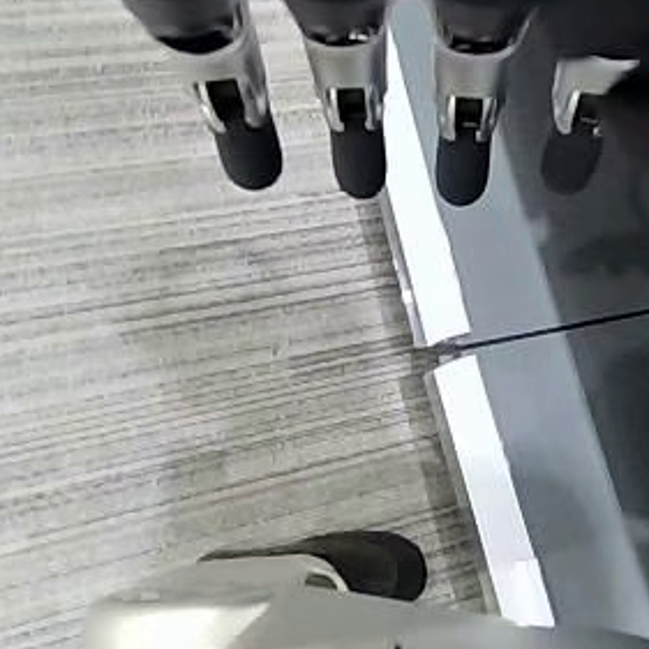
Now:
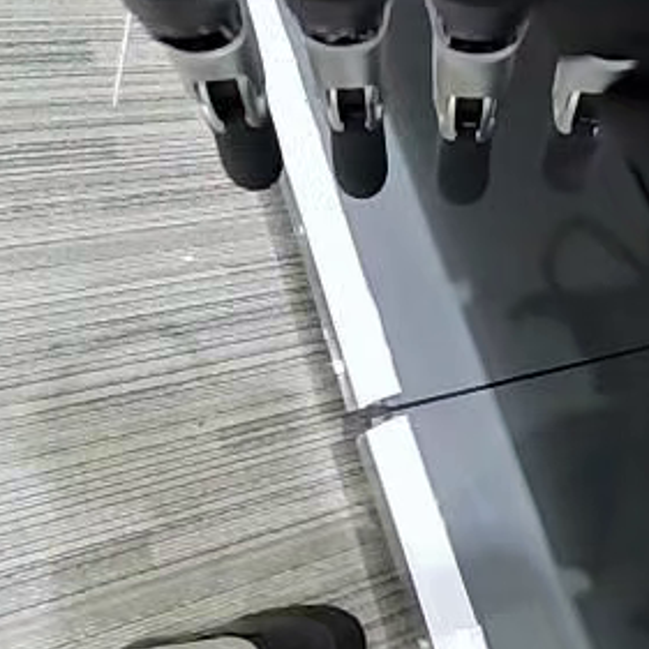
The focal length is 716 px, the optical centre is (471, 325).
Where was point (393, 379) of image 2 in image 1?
[463, 317]
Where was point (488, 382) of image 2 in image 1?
[559, 325]
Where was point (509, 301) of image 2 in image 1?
[581, 241]
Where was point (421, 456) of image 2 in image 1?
[487, 394]
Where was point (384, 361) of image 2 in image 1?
[454, 297]
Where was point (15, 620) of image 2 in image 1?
[102, 526]
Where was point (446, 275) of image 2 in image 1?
[523, 212]
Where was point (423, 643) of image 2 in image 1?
[482, 574]
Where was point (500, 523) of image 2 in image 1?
[564, 464]
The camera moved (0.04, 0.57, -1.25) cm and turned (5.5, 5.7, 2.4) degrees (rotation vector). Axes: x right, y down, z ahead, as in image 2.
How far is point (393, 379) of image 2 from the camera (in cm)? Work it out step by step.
In image 1: (463, 317)
Lens distortion: small
Corrected for the turn = (463, 317) rotated by (-5.5, -5.7, -2.4) degrees = (392, 388)
Shift in y = 388 - 379 = 9 px, too small to triangulate
Depth ≈ 55.1 cm
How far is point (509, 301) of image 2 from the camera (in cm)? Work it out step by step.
In image 1: (581, 241)
Lens distortion: small
Corrected for the turn = (581, 241) rotated by (-5.5, -5.7, -2.4) degrees = (506, 308)
Shift in y = 308 - 301 = 7 px, too small to triangulate
Depth ≈ 61.6 cm
